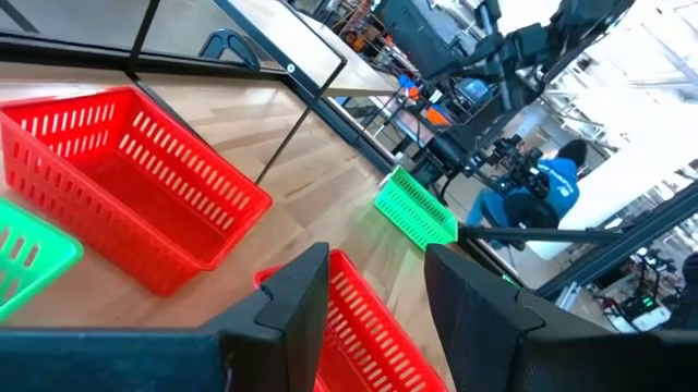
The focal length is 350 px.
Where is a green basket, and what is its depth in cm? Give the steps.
Location: (410, 207)
Endpoints: (385, 184), (449, 242)
Apparent span = √((449 − 385)² + (242 − 184)²) = 86 px
Physical span ≈ 14.3 cm
Distance = focal length × physical span / apparent span = 350 × 14.3 / 86 = 58.2 cm
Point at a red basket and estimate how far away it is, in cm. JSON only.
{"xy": [115, 170], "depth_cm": 29.2}
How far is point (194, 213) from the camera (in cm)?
31.5
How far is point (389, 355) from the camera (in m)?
0.30
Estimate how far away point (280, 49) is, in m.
0.33
